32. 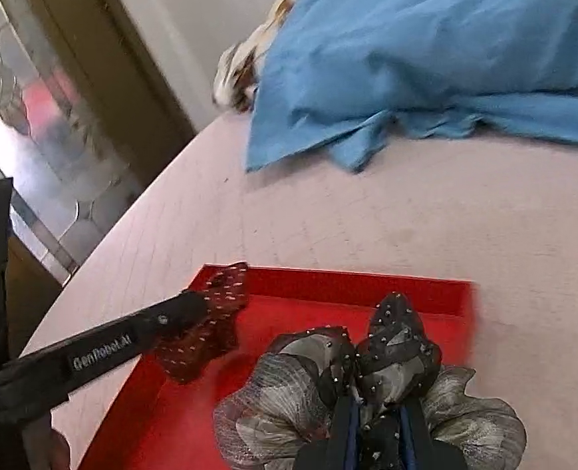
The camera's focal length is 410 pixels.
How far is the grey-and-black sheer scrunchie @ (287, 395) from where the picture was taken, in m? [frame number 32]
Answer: 0.104 meters
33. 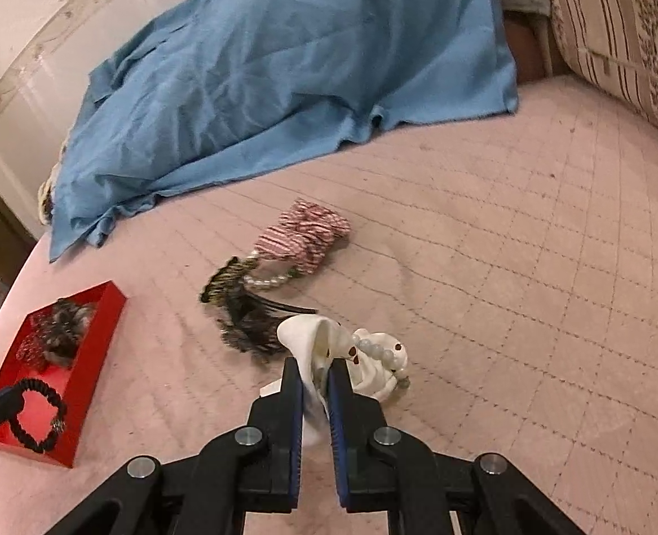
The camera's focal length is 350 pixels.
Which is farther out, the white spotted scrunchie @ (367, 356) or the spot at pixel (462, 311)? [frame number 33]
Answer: the spot at pixel (462, 311)
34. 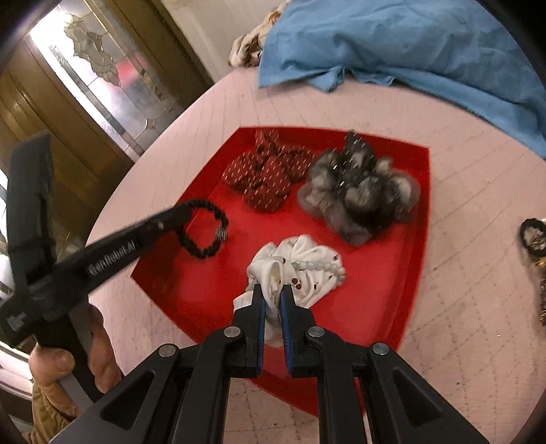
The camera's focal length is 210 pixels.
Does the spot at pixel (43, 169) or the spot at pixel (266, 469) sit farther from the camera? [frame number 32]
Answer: the spot at pixel (43, 169)
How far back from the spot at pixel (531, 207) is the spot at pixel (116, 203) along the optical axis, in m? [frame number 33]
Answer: 0.323 meters
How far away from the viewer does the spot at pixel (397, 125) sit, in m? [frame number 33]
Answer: 0.475 meters
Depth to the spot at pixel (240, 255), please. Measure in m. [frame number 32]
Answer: 0.421 meters
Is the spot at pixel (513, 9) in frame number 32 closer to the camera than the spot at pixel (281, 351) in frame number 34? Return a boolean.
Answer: false
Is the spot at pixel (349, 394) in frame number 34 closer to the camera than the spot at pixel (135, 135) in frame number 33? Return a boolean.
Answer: true
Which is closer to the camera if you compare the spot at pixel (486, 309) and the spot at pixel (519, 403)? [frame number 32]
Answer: the spot at pixel (519, 403)
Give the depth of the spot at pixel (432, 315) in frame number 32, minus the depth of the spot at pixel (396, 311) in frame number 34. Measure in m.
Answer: 0.127 meters
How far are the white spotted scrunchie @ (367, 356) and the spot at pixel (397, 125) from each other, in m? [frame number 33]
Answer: 0.423 meters
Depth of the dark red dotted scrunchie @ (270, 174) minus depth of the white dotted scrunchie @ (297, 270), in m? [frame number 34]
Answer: 0.061 meters
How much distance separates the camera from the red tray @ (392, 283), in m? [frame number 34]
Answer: 0.137 meters
